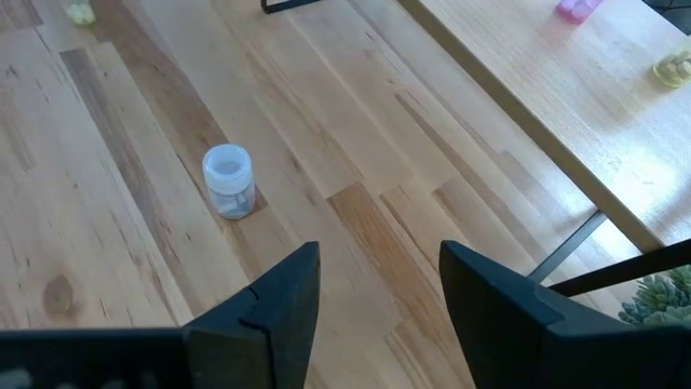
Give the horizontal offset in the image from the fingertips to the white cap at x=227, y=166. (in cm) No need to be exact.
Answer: About 10 cm to the left, I think.
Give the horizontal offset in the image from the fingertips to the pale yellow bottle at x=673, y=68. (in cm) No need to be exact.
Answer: About 20 cm to the right, I think.
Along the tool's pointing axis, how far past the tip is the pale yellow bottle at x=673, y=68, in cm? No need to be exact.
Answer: It's 15 cm.
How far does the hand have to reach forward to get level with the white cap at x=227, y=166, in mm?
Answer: I'd say 135 mm.
